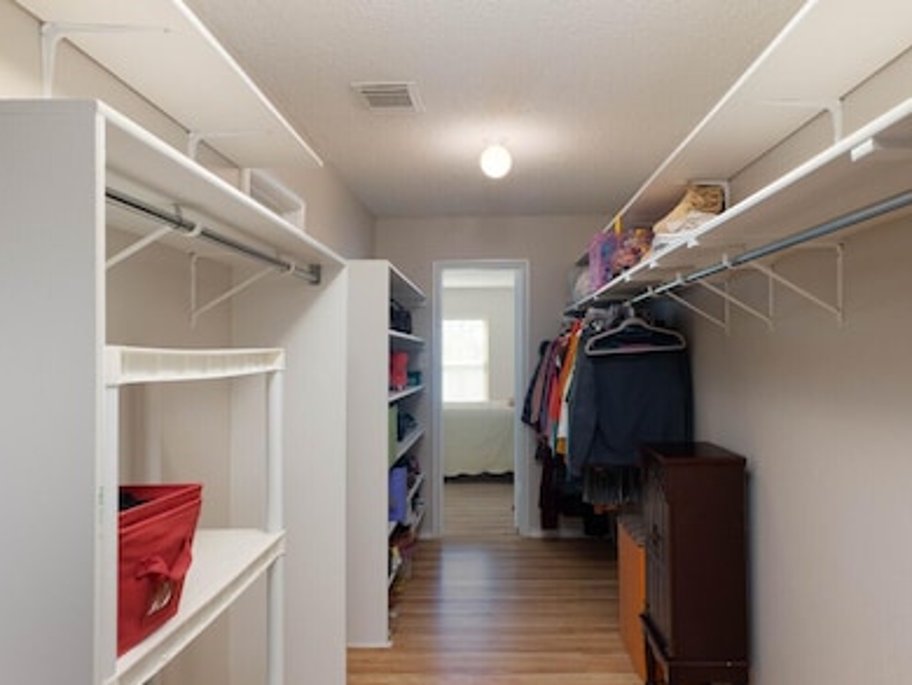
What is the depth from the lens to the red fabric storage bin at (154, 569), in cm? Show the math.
Edge pixels: (124, 485), (122, 655)
Actual size across the view ≈ 26.3 cm
Apparent size = √((124 - 122)² + (655 - 485)²) = 170 px
Focal length ≈ 630 px
Distance = focal length × actual size / apparent size = 630 × 26.3 / 170 = 97.5 cm
